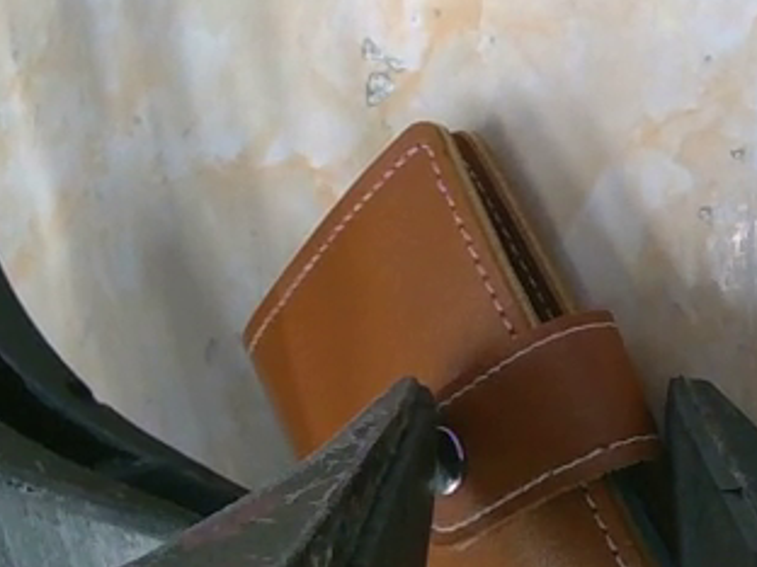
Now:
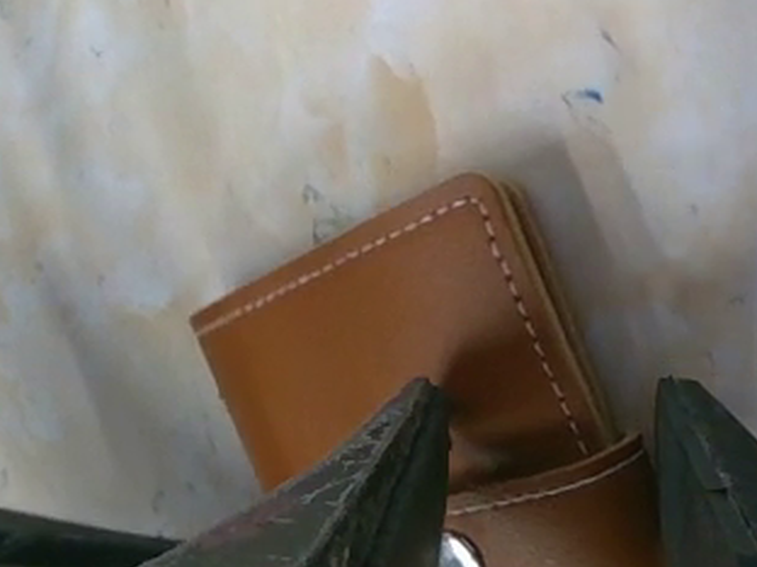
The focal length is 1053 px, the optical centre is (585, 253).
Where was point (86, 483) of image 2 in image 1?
[154, 331]
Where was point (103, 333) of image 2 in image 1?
[182, 184]
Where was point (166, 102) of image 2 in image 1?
out of view
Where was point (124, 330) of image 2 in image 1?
[200, 182]
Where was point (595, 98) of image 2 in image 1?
out of view
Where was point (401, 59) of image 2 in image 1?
out of view
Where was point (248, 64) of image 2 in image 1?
out of view
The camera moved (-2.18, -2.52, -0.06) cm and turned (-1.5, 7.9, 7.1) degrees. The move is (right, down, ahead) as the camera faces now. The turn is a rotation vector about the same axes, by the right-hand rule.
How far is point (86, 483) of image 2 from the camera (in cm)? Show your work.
Match in image 1: (154, 331)
Lens distortion: small
Without the rotation = (154, 331) rotated by (1.5, -7.9, -7.1) degrees = (-13, 373)
Disparity in y = 373 − 483 = -110 px
Pixels from centre = 373 − 253 = 120 px
Depth = (focal length × move down − pixels from centre × move ahead) / disparity = (1053 × (-2.52) − 120 × (-0.06)) / (-110) = (-2653.56 − (-7.2)) / (-110) = -2646.36 / (-110) = 24.1 cm
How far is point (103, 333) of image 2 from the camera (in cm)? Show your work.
Match in image 1: (182, 184)
Lens distortion: small
Without the rotation = (182, 184) rotated by (1.5, -7.9, -7.1) degrees = (-3, 214)
Disparity in y = 214 − 333 = -119 px
Pixels from centre = 214 − 253 = -39 px
Depth = (focal length × move down − pixels from centre × move ahead) / disparity = (1053 × (-2.52) − (-39) × (-0.06)) / (-119) = (-2653.56 − 2.34) / (-119) = -2655.9 / (-119) = 22.3 cm
